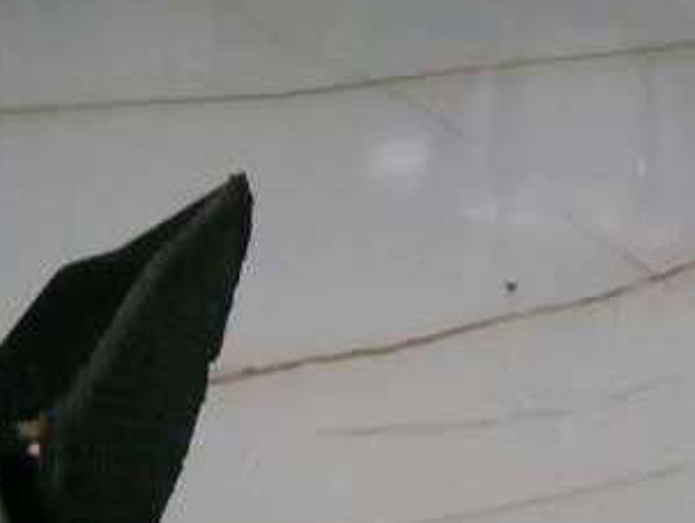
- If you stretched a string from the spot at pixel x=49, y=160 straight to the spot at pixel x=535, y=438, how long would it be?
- 42.0 cm.
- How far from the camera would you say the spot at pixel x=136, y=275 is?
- 9.6 cm.
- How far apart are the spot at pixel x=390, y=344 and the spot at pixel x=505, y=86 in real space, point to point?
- 27.3 cm.
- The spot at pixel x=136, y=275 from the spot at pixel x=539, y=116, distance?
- 49.5 cm.
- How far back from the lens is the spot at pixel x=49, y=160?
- 59.8 cm.
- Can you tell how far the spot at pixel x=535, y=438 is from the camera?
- 33.1 cm.
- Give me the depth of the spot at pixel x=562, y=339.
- 37.4 cm.
